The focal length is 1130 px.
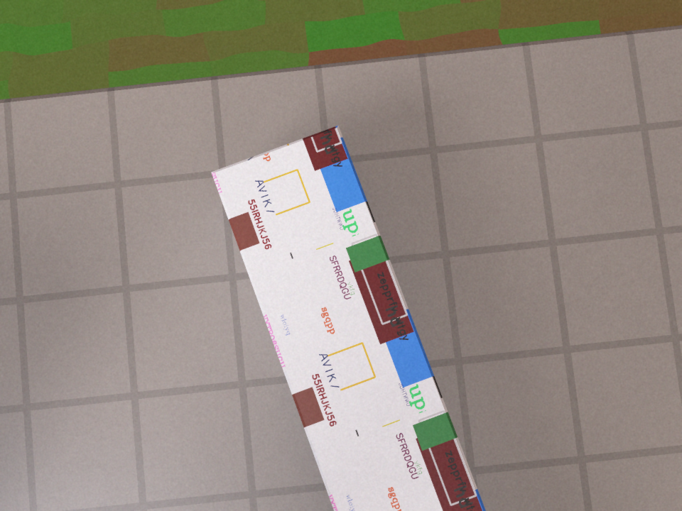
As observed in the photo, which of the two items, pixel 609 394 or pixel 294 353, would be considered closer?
pixel 294 353

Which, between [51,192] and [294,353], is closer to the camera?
[294,353]

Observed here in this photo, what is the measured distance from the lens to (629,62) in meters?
0.40

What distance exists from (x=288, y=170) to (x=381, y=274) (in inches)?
1.74

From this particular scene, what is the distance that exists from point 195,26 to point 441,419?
1062 mm

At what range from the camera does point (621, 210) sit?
0.39 m

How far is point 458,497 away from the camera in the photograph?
34.1cm

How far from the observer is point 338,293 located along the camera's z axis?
35.1 centimetres

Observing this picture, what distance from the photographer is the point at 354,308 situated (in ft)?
1.15

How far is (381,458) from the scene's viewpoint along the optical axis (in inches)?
13.53

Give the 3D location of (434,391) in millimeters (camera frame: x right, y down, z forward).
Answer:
(29, 42, 346)

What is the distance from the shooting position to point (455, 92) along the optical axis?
1.305ft

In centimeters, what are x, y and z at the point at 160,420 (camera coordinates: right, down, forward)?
(-6.2, 5.6, 38.4)

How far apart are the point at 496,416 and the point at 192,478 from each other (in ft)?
0.34

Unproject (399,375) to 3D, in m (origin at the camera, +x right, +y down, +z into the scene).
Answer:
(0.018, 0.037, 0.347)

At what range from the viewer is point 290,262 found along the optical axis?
1.158 ft

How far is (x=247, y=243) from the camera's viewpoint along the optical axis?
354 mm

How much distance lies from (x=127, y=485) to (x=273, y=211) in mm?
108

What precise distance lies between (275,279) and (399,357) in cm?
4.6

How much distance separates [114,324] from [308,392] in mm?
82

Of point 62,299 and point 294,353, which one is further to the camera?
point 62,299
